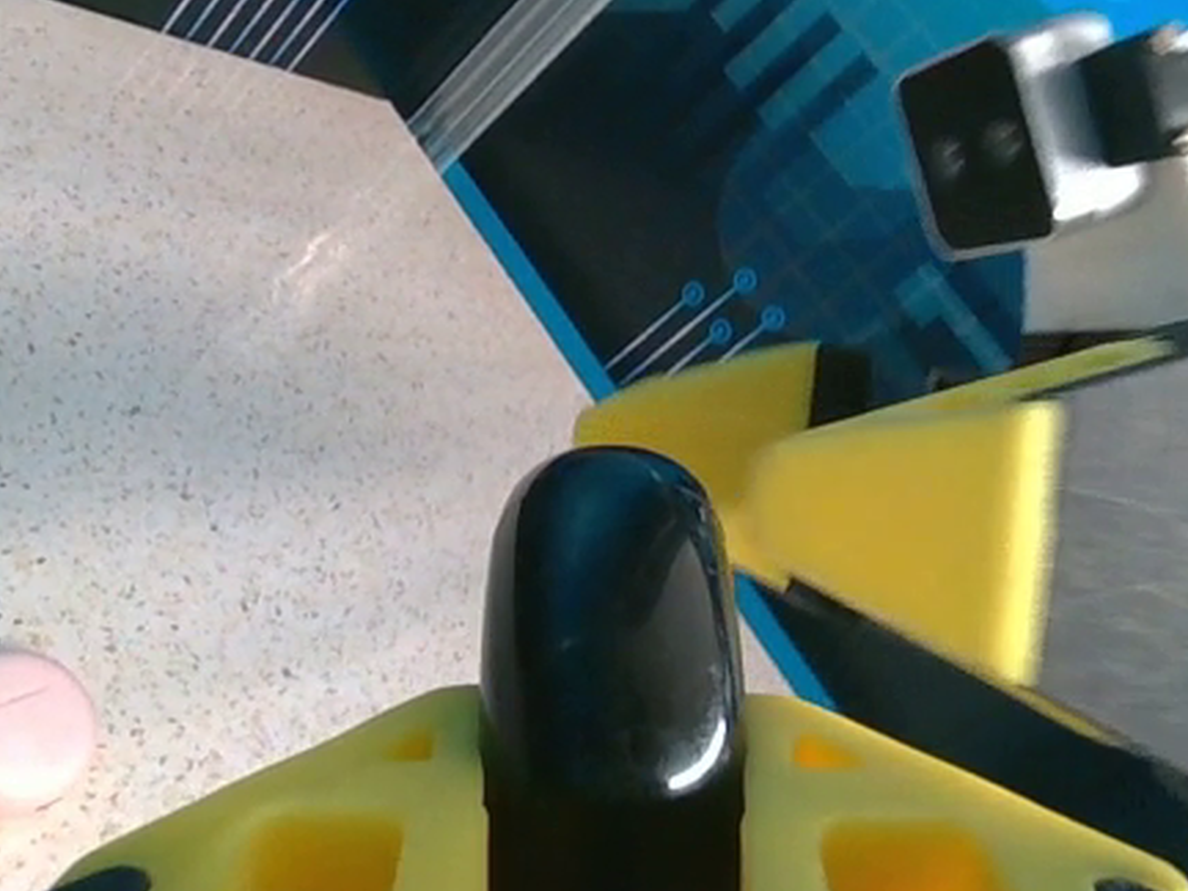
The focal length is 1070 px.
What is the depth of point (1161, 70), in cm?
18.9
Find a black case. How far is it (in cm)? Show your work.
Position in the image: (609, 669)
Endpoints: (485, 735), (743, 735)
Size in the image = 743 − 485 = 258 px
True size ≈ 1.8 cm
Distance from the camera = focal length × true size ÷ size in the image = 1070 × 1.8 ÷ 258 = 7.5 cm
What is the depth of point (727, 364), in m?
0.25
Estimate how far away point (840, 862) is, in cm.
6.9
